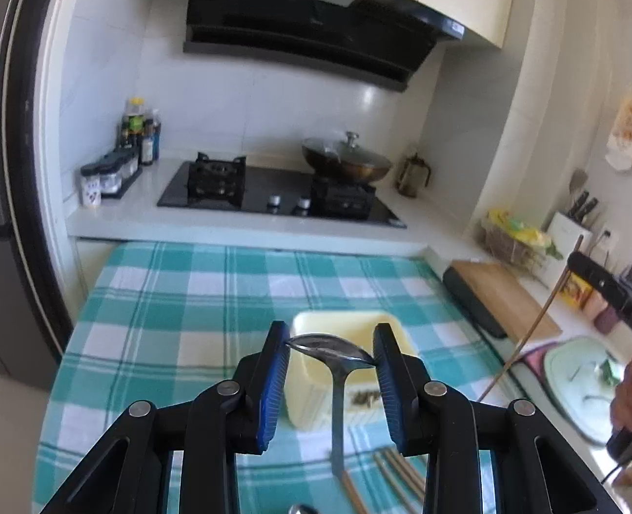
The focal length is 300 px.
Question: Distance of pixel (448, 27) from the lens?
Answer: Maybe 27.3 inches.

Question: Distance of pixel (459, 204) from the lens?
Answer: Maybe 40.6 inches.

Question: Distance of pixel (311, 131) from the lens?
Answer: Maybe 46.6 inches.

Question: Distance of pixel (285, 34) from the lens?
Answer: Maybe 32.6 inches.

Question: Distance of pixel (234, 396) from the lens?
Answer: Maybe 2.9 inches.

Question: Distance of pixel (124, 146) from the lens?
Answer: Maybe 33.1 inches.

